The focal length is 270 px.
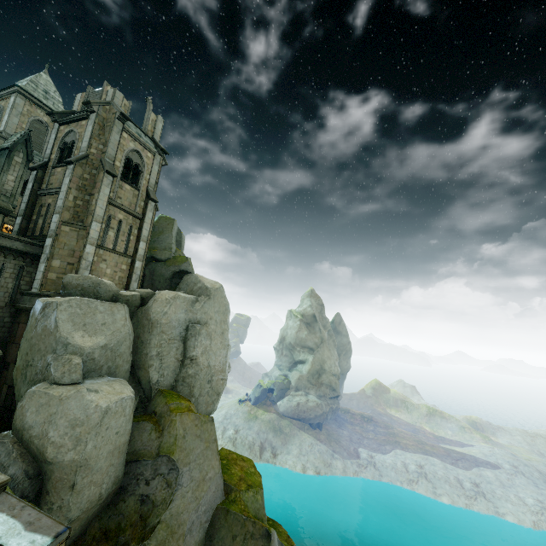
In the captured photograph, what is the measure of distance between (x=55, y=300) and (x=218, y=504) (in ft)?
48.7

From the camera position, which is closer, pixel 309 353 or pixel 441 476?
pixel 441 476

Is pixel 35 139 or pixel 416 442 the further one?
pixel 416 442

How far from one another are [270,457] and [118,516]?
3852cm

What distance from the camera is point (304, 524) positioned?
36125 millimetres

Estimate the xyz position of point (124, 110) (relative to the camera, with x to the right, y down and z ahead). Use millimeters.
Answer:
(-12099, -13208, 22188)

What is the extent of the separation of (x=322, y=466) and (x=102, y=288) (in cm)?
4569

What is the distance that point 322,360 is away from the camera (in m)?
62.0

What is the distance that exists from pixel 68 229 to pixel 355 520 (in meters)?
46.9

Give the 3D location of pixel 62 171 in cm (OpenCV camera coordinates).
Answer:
(-1545, -749, 2006)

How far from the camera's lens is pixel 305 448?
47.6m

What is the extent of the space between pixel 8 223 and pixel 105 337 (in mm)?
21061

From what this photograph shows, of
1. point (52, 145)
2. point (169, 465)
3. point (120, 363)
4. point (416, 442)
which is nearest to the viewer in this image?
point (169, 465)

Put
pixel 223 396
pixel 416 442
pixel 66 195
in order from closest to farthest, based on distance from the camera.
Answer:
pixel 66 195, pixel 416 442, pixel 223 396

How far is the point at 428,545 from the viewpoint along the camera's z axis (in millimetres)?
33375

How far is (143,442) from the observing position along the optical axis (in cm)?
1505

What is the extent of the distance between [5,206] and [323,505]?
4835cm

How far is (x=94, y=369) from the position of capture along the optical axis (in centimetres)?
1488

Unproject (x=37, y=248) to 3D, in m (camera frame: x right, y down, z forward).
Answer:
(-15.53, -1.60, 17.97)

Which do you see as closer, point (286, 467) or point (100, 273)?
point (100, 273)

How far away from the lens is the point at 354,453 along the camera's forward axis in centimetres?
4825

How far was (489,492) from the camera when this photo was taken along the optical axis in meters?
41.4

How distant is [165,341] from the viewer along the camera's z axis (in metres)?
18.8
